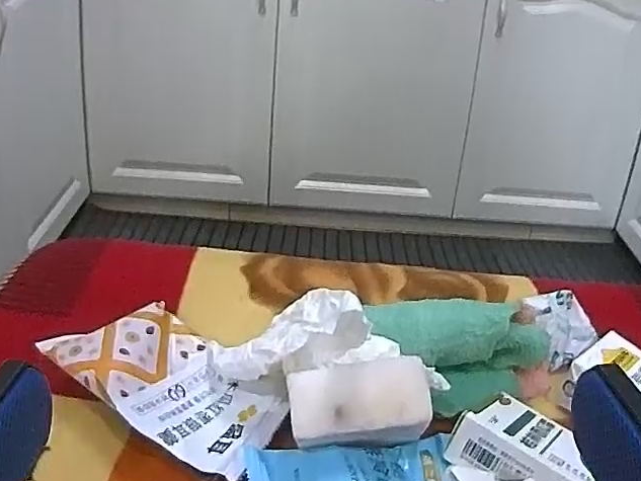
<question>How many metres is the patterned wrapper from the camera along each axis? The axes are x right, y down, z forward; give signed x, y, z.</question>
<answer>(-0.076, 0.096, 0.317)</answer>
